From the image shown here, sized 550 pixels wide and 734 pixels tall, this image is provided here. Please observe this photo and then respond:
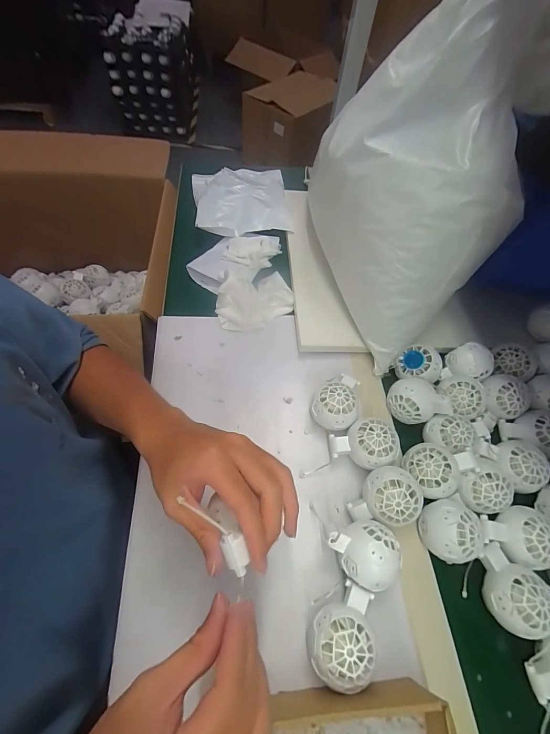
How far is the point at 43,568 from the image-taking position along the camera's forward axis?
266 mm

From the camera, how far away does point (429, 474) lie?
1.216 feet

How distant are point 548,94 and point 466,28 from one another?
0.119 metres

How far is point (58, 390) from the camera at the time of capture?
337 mm

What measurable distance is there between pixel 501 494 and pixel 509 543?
5.2 cm

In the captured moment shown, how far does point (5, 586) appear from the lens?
235mm

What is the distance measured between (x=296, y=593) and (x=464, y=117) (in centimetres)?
53.1

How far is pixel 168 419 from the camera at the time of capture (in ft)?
1.002

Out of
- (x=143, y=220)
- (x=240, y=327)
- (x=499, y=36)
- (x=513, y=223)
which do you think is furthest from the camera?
(x=143, y=220)

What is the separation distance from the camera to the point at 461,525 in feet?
1.129

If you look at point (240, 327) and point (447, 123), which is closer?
point (447, 123)

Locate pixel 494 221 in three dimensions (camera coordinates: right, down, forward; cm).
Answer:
(25.3, -16.7, 37.6)

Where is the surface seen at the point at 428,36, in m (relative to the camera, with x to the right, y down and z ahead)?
(0.158, -0.339, 0.335)

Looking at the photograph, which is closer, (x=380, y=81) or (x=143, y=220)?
(x=380, y=81)

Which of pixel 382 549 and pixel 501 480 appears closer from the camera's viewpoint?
pixel 382 549

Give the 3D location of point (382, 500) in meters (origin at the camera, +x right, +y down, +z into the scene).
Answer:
(0.116, 0.144, 0.354)

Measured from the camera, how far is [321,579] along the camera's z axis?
1.158 ft

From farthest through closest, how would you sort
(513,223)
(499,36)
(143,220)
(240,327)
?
(143,220), (240,327), (513,223), (499,36)

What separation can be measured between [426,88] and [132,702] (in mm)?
547

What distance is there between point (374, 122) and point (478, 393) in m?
0.356

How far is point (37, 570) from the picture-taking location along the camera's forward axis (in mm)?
261

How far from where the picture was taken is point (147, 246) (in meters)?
0.735

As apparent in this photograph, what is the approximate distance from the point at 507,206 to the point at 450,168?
0.255 feet
